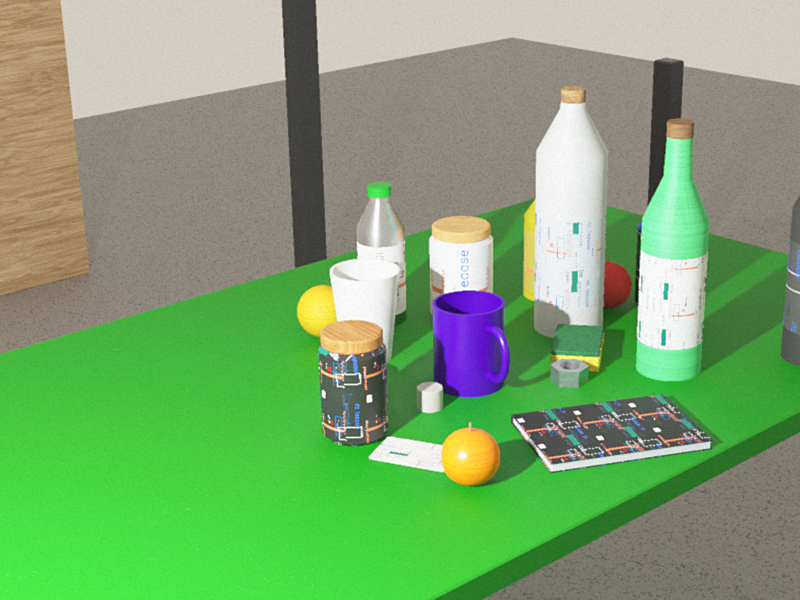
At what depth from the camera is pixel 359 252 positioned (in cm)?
179.1

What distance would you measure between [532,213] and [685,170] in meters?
0.326

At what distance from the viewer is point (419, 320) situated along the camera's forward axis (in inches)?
72.02

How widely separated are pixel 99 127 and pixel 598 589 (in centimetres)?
405.7

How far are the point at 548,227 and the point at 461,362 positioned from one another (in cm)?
23.7

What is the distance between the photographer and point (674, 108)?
3.693m

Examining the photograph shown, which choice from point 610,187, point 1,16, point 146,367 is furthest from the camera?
point 610,187

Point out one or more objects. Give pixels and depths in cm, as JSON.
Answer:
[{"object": "bottle", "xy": [570, 219], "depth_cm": 170.1}, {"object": "ball", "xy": [317, 309], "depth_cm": 174.2}]

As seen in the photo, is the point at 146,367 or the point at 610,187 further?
the point at 610,187

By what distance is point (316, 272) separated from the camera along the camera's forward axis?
6.611ft

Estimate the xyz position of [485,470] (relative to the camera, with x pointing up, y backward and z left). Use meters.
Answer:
(-0.169, -1.377, -0.085)

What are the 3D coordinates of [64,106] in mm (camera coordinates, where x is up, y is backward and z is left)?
(561, -4034, 972)

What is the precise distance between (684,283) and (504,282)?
0.411 metres

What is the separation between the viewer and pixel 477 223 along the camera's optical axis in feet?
5.913

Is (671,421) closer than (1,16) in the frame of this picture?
Yes

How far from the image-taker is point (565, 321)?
174.9 cm

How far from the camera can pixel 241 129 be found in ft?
19.436

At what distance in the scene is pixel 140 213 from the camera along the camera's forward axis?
4.804 m
